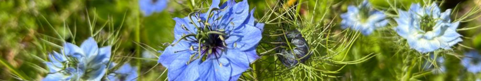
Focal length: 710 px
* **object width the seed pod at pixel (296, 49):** 0.014m
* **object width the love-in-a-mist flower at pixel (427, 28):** 0.040m
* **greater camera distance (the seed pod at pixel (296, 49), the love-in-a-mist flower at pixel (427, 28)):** the love-in-a-mist flower
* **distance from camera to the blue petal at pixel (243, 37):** 0.289m
